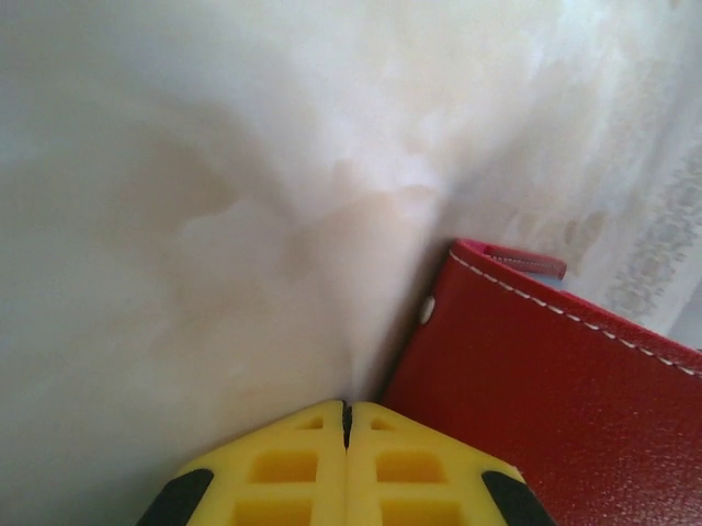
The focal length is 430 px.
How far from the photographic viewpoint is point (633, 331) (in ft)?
0.239

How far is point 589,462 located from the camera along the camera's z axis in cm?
7.8

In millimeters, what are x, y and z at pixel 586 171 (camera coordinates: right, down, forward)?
(75, -29, 132)

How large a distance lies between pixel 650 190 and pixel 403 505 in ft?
0.663

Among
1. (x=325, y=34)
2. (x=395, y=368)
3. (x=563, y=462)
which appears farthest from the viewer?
(x=395, y=368)

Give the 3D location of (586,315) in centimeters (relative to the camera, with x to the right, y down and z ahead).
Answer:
(4.3, 0.9, 7.6)

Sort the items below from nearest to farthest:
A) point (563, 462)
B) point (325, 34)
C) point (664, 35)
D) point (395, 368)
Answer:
1. point (325, 34)
2. point (563, 462)
3. point (395, 368)
4. point (664, 35)

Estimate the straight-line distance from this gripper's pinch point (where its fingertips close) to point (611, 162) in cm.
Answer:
12.3

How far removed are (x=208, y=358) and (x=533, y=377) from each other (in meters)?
0.059

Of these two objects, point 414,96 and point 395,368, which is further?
point 395,368

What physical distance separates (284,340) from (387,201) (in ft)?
0.097

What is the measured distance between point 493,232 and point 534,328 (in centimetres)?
3.3

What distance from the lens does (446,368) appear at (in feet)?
0.292

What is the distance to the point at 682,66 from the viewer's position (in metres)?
0.149

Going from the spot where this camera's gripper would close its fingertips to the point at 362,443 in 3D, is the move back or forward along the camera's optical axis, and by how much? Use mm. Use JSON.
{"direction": "back", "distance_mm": 22}

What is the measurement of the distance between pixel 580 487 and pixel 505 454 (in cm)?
1.4

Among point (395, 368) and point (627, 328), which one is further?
point (395, 368)

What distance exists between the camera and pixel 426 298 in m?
0.098

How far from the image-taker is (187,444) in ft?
0.222

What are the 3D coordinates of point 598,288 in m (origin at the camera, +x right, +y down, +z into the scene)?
(0.123, 0.011, 0.207)

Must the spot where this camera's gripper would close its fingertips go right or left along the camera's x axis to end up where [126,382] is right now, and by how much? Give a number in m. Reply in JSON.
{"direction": "left", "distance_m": 0.029}

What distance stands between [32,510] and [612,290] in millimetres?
255

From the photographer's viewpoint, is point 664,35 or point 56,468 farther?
point 664,35

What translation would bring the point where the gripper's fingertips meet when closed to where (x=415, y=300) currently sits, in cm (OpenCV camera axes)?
(1.5, -2.7, 0.2)

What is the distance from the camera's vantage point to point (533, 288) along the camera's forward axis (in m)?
0.080

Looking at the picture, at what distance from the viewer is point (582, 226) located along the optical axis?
5.96 inches

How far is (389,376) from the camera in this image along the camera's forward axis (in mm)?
103
